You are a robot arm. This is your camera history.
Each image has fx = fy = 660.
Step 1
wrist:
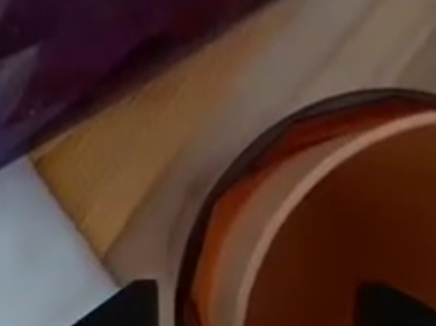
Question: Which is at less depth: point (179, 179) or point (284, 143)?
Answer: Point (284, 143)

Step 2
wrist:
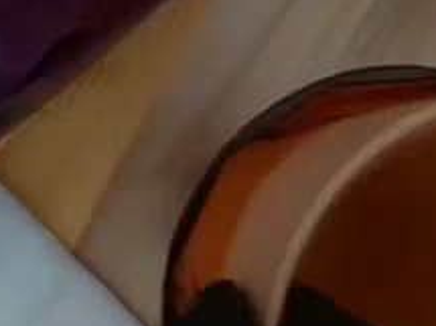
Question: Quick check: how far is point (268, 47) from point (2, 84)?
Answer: ~4.0 in

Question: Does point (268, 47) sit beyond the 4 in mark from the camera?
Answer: Yes

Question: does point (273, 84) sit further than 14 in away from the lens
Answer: No

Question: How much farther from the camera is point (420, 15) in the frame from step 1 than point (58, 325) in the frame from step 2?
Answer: 1.6 in

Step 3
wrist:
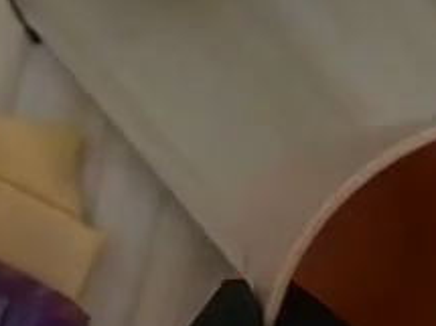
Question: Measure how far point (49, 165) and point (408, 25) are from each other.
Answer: ~8.2 in

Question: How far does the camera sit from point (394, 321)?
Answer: ~6.7 in

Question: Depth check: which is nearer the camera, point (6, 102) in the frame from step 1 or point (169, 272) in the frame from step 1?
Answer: Point (6, 102) in the frame from step 1

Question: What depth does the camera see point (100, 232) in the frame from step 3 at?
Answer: ~13.9 in

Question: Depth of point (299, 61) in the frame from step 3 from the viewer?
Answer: ~13.7 in

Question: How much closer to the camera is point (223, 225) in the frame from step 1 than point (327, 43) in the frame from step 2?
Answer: 4.6 in

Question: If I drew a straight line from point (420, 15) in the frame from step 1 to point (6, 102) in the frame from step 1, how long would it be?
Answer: ~6.5 in

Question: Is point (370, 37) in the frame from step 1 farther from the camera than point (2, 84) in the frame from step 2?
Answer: Yes

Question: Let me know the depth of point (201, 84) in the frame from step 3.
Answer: ~13.5 in

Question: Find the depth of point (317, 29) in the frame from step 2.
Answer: ~9.2 in

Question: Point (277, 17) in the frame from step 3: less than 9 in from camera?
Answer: No

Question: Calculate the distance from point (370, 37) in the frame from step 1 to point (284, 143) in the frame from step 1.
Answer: ~5.5 in

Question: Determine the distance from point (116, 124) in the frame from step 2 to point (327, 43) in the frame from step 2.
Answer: ~3.1 in

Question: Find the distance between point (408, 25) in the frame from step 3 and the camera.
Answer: ~14.1 in

